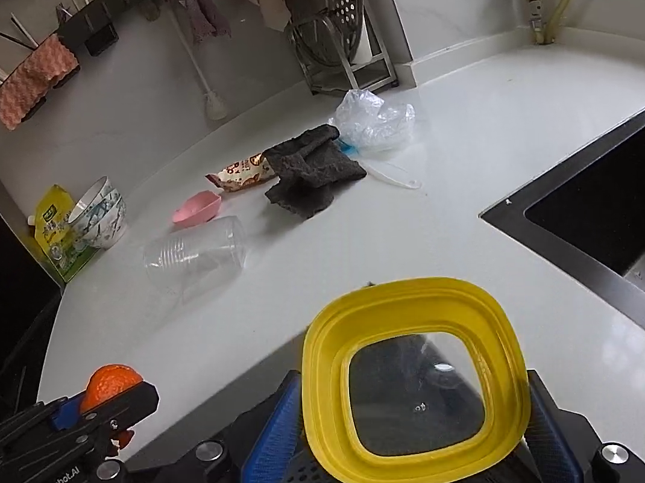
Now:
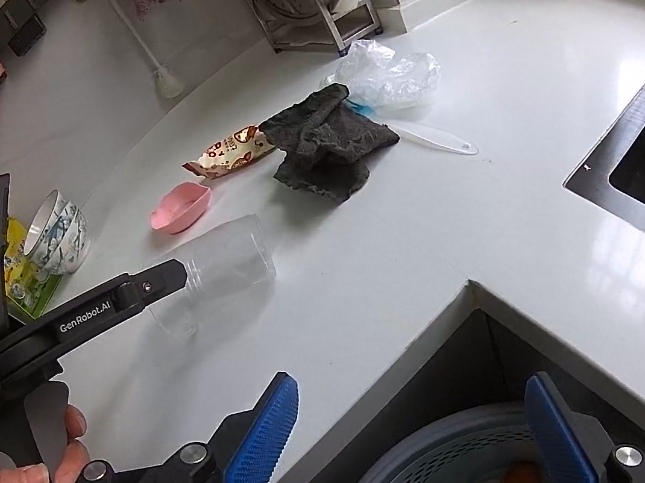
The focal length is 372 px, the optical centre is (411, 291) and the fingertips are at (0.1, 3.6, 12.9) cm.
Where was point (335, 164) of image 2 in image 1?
[307, 188]
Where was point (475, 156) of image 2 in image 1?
[416, 191]
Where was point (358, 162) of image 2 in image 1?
[324, 188]
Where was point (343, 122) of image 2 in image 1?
[325, 157]
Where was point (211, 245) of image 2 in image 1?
[198, 232]
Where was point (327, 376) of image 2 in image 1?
[247, 341]
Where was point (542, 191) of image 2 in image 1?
[459, 219]
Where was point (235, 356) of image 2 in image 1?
[198, 319]
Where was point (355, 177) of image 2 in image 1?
[321, 201]
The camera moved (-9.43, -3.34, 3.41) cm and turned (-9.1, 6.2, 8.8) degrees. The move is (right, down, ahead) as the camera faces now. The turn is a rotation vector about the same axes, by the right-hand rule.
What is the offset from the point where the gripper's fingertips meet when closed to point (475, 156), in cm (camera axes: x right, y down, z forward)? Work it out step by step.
In image 1: (416, 191)
Lens distortion: small
With the camera's turn undone = (416, 191) rotated by (9.1, -6.2, -8.8) degrees = (354, 127)
Parallax in x = 354 - 475 = -121 px
Pixels from centre = 354 - 411 = -57 px
Depth = (focal length × move right - pixels from centre × move ahead) / parallax = (372 × (-9.43) - (-57) × 3.41) / (-121) = (-3507.96 - (-194.37)) / (-121) = -3313.59 / (-121) = 27.4 cm
Right of the camera ≈ 5.0 cm
Down from the camera ≈ -10.5 cm
From the fingertips = (right, down, depth) - fingertips = (5.0, -10.5, 27.4) - (0.1, 3.6, 12.9) = (4.9, -14.1, 14.5) cm
If I closed now, would that point be between the fingertips? no
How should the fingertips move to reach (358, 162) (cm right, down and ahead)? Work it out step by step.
In image 1: (324, 188)
Lens distortion: small
With the camera's turn undone = (324, 188) rotated by (9.1, -6.2, -8.8) degrees = (253, 136)
Parallax in x = 253 - 358 = -105 px
Pixels from centre = 253 - 411 = -158 px
Depth = (focal length × move right - pixels from centre × move ahead) / parallax = (372 × (-9.43) - (-158) × 3.41) / (-105) = (-3507.96 - (-538.78)) / (-105) = -2969.18 / (-105) = 28.3 cm
Right of the camera ≈ -4.2 cm
Down from the camera ≈ -10.3 cm
From the fingertips = (right, down, depth) - fingertips = (-4.2, -10.3, 28.3) - (0.1, 3.6, 12.9) = (-4.3, -13.9, 15.4) cm
If I closed now, would that point be between the fingertips? no
